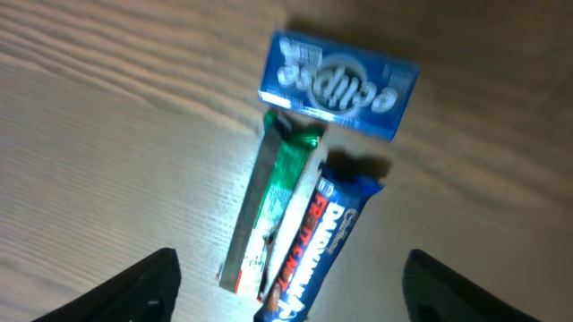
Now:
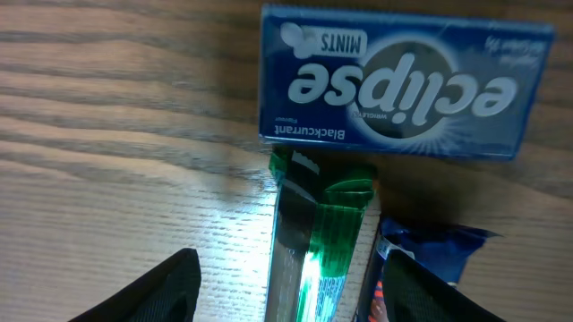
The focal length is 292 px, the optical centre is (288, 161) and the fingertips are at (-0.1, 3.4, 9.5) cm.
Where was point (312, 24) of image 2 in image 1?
[297, 40]
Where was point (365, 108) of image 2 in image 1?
[316, 94]
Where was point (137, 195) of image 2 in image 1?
[182, 122]
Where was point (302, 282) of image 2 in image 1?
[265, 189]
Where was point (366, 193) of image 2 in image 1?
[313, 144]
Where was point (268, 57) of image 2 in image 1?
[270, 54]
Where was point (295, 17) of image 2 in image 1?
[289, 34]
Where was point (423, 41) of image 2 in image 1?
[351, 60]
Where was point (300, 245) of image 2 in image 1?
[269, 166]
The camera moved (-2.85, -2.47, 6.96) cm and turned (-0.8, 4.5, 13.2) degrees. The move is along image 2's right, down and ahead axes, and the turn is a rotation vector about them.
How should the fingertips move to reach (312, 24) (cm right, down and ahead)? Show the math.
Match in image 1: (297, 40)
Lens distortion: small
Corrected for the turn = (297, 40) rotated by (0.8, -4.5, -13.2) degrees = (246, 38)
Disparity in x = 246 - 312 = -66 px
Pixels from centre = 246 - 288 = -42 px
Depth = (focal length · move right - pixels from centre · move ahead) / disparity = (292 · (-2.85) - (-42) · 6.96) / (-66) = (-832.2 - (-292.32)) / (-66) = -539.88 / (-66) = 8.2 cm
Right of the camera = (x - centre x) · depth / focal length = (312 - 288) · 8.2 / 292 = 0.7 cm
Down from the camera = (y - centre y) · depth / focal length = (24 - 161) · 8.2 / 292 = -3.8 cm
From the fingertips = (right, down, depth) - fingertips = (0.7, -3.8, 8.2) - (-0.1, 3.4, 9.5) = (0.8, -7.2, -1.3) cm
Between the fingers? no
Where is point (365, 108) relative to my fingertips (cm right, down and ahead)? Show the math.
Match in image 1: (316, 94)
Lens distortion: small
Corrected for the turn = (316, 94) rotated by (0.8, -4.5, -13.2) degrees = (277, 88)
Disparity in x = 277 - 365 = -88 px
Pixels from centre = 277 - 288 = -11 px
Depth = (focal length · move right - pixels from centre · move ahead) / disparity = (292 · (-2.85) - (-11) · 6.96) / (-88) = (-832.2 - (-76.56)) / (-88) = -755.64 / (-88) = 8.6 cm
Right of the camera = (x - centre x) · depth / focal length = (365 - 288) · 8.6 / 292 = 2.3 cm
Down from the camera = (y - centre y) · depth / focal length = (108 - 161) · 8.6 / 292 = -1.6 cm
From the fingertips = (right, down, depth) - fingertips = (2.3, -1.6, 8.6) - (-0.1, 3.4, 9.5) = (2.4, -5.0, -0.9) cm
Between the fingers? no
